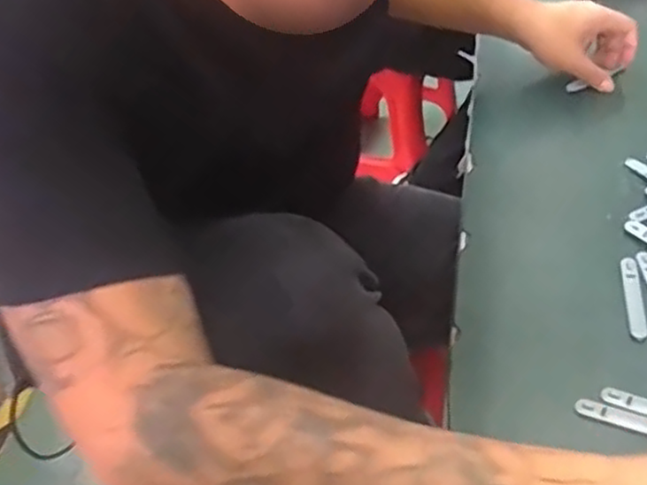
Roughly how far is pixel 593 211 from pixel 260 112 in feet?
1.08

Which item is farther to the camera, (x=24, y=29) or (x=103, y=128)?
(x=103, y=128)

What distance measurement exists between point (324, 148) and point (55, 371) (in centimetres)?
39.1

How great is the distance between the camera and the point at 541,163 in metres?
0.75

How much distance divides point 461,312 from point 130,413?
1.087 ft

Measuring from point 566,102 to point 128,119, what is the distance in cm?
51.5

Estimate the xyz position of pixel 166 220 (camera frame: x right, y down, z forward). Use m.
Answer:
(-0.125, -0.015, 0.622)

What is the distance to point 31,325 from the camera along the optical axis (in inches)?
15.22

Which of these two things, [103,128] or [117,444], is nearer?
[117,444]

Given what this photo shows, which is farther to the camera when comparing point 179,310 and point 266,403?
point 179,310

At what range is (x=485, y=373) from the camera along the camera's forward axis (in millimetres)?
571

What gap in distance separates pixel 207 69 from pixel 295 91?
0.319 feet

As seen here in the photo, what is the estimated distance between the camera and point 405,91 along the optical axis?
1.59 metres

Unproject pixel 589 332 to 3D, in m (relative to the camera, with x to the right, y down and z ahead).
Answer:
(0.231, 0.077, 0.582)

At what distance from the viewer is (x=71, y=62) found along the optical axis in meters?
0.48

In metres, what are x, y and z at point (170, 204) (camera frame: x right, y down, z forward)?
(-0.120, -0.028, 0.615)

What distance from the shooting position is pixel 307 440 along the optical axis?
338 mm

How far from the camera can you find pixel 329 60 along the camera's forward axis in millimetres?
640

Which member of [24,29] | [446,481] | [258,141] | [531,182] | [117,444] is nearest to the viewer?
[446,481]

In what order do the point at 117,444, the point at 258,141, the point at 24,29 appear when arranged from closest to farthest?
the point at 117,444 < the point at 24,29 < the point at 258,141

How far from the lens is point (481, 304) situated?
61.9 centimetres

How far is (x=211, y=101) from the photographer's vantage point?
58.4 centimetres

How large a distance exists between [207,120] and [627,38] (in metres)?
0.51
